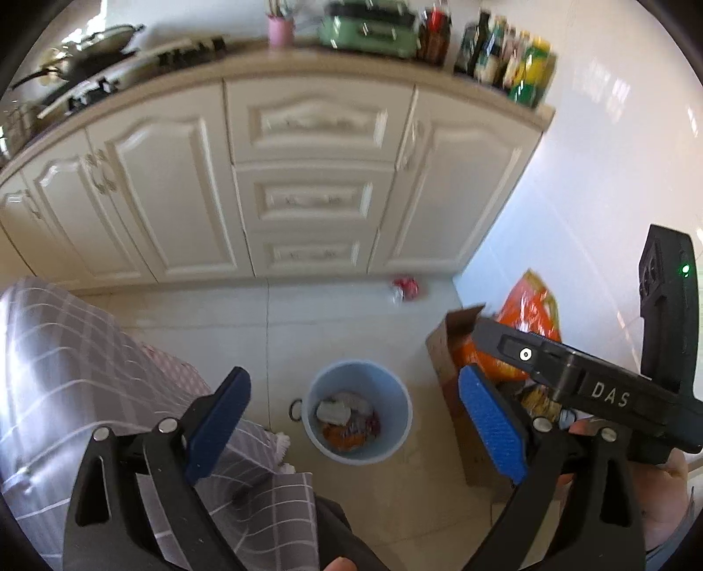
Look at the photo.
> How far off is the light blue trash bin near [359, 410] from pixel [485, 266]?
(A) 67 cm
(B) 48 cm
(A) 67 cm
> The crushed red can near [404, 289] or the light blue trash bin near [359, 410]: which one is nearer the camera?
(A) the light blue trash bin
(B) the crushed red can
(A) the light blue trash bin
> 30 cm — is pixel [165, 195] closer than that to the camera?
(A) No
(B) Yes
(A) No
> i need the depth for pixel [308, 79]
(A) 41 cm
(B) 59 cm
(A) 41 cm
